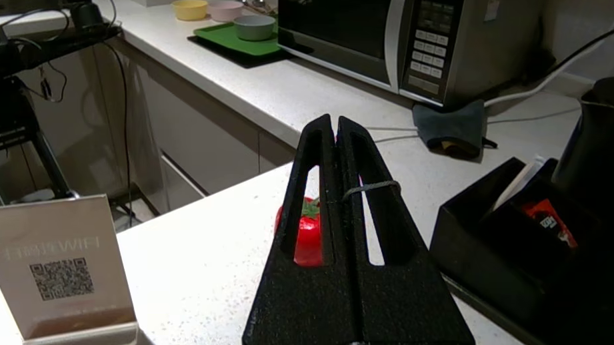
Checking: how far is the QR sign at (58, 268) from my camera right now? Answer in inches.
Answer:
~14.3 inches
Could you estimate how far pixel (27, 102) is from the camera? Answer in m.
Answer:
~1.134 meters
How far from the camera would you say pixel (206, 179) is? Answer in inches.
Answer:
~48.0 inches
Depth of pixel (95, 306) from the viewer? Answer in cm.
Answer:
~39.4 centimeters
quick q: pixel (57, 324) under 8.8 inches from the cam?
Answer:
no
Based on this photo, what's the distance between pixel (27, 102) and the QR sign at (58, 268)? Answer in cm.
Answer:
~98.1 centimeters
